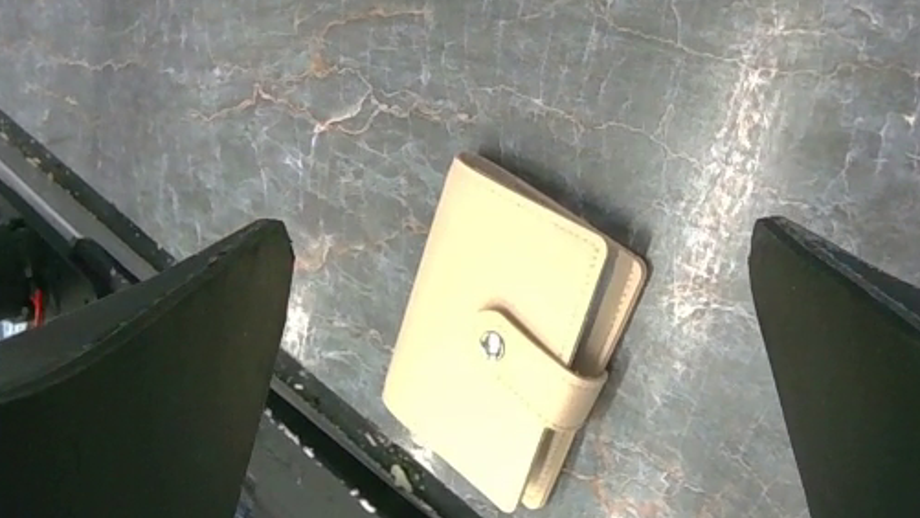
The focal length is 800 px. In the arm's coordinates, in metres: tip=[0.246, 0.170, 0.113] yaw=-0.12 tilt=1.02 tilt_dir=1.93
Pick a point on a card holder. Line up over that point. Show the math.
Card holder: pixel (527, 285)
Where the gripper would land: (737, 192)
Gap right in the picture ~ -0.065 m
Gap up in the picture ~ -0.033 m
Picture right, in the arm's axes = (cos(yaw), sin(yaw)) = (cos(-0.12), sin(-0.12)) = (0.993, -0.120)
Picture up, in the arm's axes = (-sin(yaw), cos(yaw)) = (0.120, 0.993)
Move = gap right * picture right + gap up * picture up = -0.065 * (0.993, -0.120) + (-0.033) * (0.120, 0.993) = (-0.069, -0.025) m
Goal = tip + move = (0.246, 0.170) + (-0.069, -0.025) = (0.177, 0.145) m
Distance to move = sqrt((-0.069)**2 + (-0.025)**2) = 0.073 m
Lined up before moving (within 0.02 m)? 0.073 >= 0.02, so no
